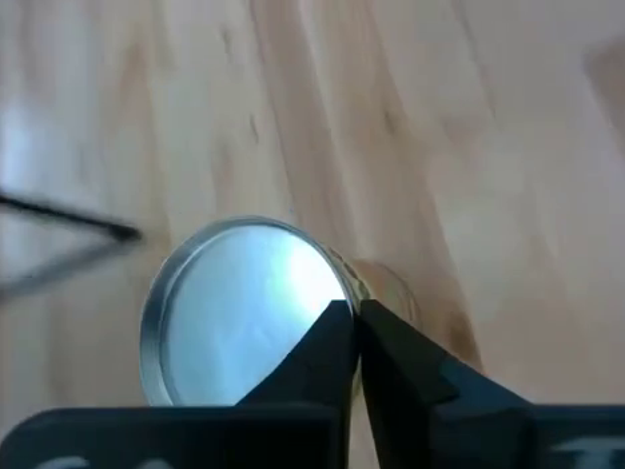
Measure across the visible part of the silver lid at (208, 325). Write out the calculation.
Real size ≈ 6.5 cm
Edge pixels: (144, 389), (302, 233)
Size in the image = √((302 − 144)² + (389 − 233)²) = 222 px
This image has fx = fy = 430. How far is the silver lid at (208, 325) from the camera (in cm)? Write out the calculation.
Distance from the camera = focal length × real size / size in the image = 430 × 6.5 / 222 = 12.6 cm
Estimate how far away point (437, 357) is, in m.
0.074
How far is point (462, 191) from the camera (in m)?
0.220
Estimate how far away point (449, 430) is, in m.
0.053
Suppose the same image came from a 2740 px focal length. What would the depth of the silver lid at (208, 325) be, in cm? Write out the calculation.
Distance from the camera = focal length × real size / size in the image = 2740 × 6.5 / 222 = 80.2 cm
